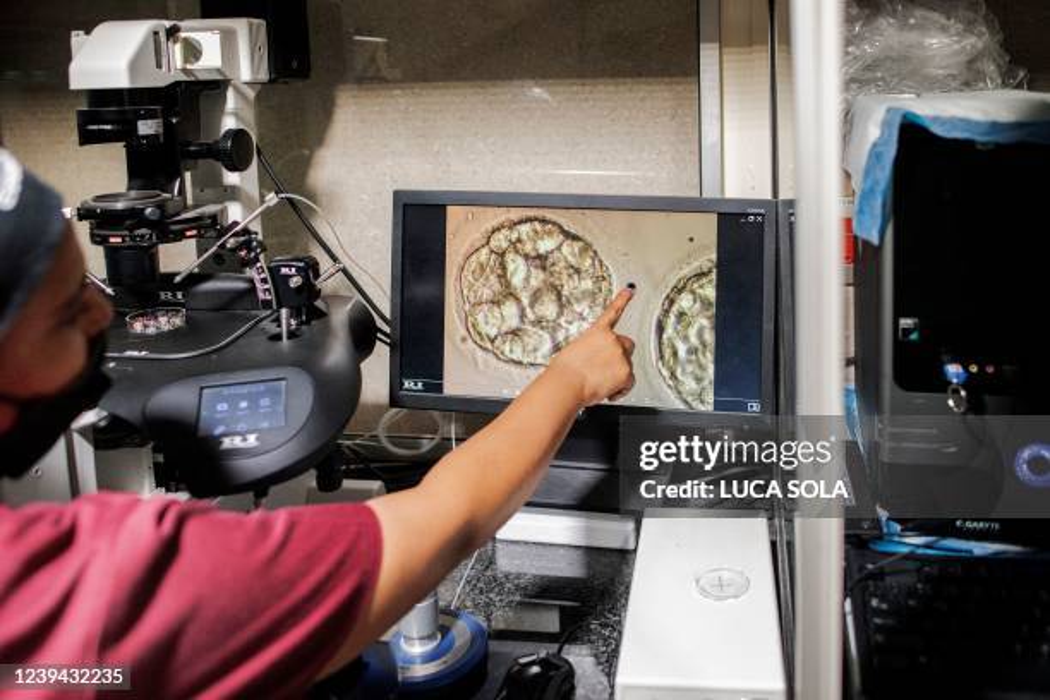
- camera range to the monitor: 6.7 ft
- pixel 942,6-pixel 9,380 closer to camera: pixel 9,380
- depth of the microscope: 6.7 ft
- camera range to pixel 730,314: 6.5 ft
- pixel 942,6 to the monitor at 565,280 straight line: 1.9 ft
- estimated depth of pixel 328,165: 7.5 ft
